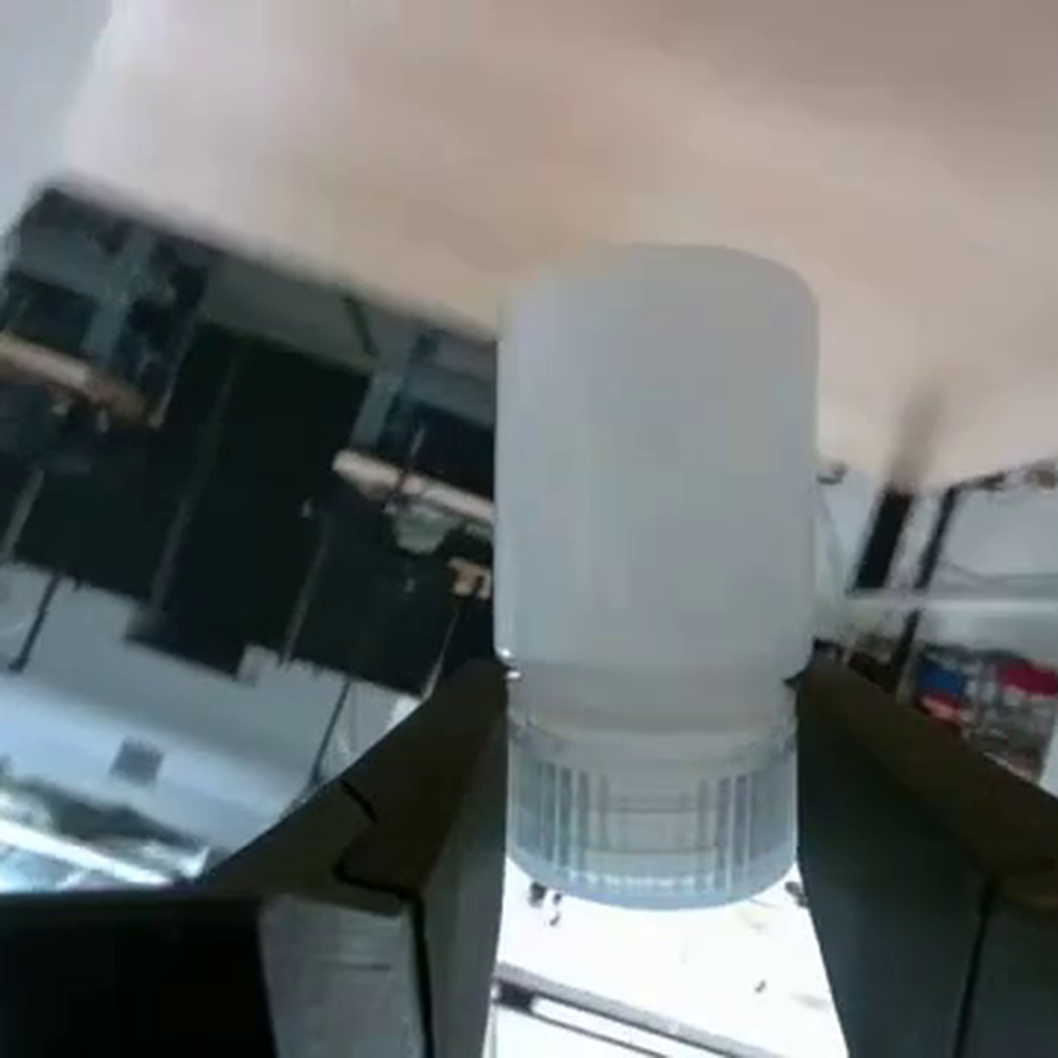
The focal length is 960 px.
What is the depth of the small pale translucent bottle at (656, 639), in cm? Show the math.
Real size ≈ 7.0 cm
Endpoints: (656, 248), (656, 909)
Apparent size = 909 − 248 = 661 px
Depth = focal length × real size ÷ apparent size = 960 × 7.0 ÷ 661 = 10.2 cm
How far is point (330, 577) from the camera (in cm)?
310.8
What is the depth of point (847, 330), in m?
0.174
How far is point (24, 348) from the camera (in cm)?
270.7
